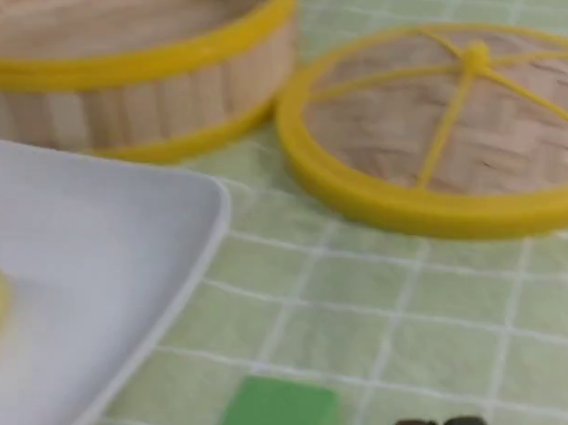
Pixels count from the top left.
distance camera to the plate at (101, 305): 38 cm
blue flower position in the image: No blue flower visible
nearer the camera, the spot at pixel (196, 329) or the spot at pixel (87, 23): The spot at pixel (196, 329)
